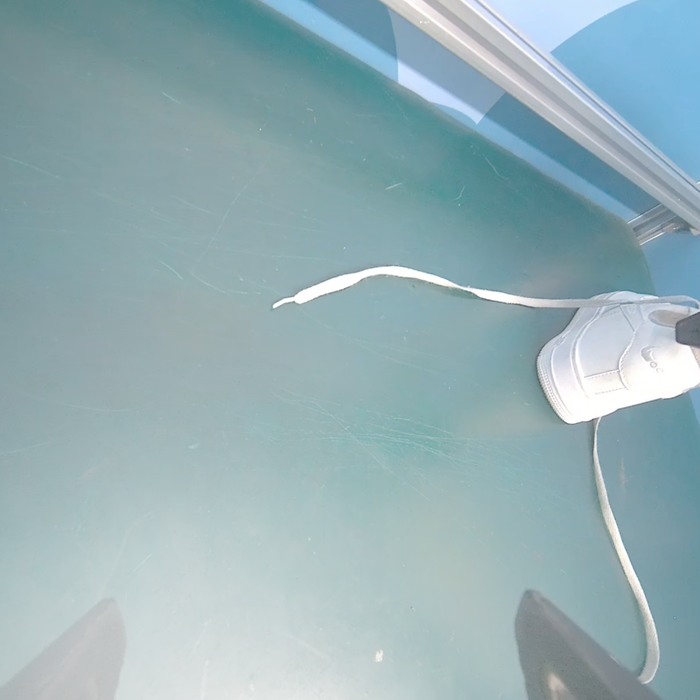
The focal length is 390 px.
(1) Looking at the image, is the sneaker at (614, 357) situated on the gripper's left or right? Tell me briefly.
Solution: The sneaker at (614, 357)? right.
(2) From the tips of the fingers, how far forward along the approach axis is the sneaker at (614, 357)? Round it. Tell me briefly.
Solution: 25 cm from the fingertips.
